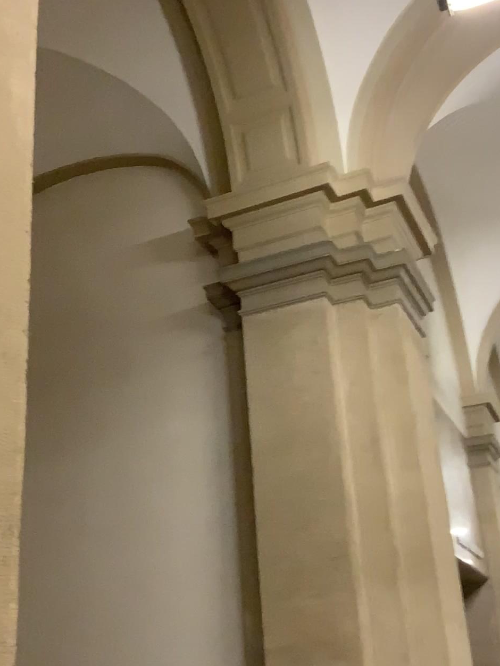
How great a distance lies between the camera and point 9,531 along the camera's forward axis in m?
1.43

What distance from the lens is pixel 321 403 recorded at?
488 cm

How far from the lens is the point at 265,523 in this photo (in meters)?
4.72

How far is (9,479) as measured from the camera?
147 cm

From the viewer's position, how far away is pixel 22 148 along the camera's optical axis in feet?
5.71

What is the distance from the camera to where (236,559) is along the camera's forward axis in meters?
4.89

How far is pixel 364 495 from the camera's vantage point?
4699 millimetres

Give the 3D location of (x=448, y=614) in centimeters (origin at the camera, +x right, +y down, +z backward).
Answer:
(107, 152, -453)

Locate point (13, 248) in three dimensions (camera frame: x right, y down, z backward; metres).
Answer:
(-0.45, -0.16, -1.64)

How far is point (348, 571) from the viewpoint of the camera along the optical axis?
4.51 meters

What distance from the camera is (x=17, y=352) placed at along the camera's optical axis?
5.19ft

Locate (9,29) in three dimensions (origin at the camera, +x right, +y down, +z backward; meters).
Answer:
(-0.51, -0.64, -1.83)
